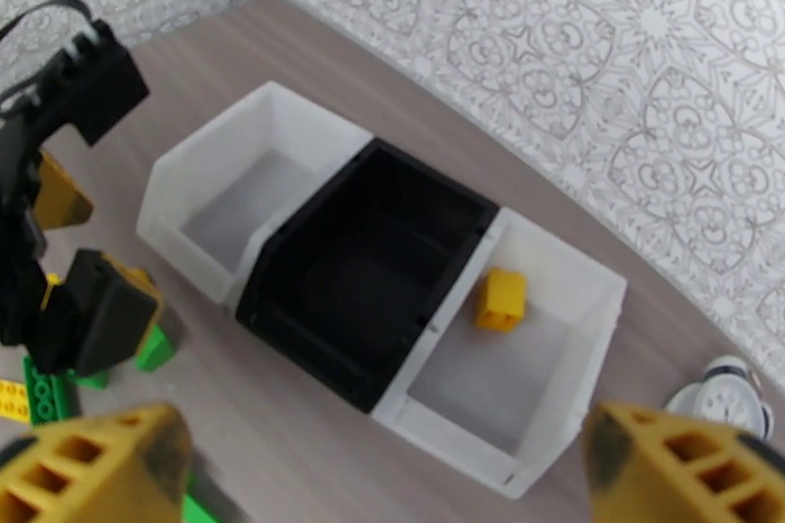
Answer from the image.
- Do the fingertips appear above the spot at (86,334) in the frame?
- No.
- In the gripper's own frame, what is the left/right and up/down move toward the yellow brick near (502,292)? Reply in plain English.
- Shift 8.6 centimeters right and 14.3 centimeters down.
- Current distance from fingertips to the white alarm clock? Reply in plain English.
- Looks like 39.0 centimeters.
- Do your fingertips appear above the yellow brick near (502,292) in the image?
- No.
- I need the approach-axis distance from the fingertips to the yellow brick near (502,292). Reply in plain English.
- Estimated 23.5 centimeters.
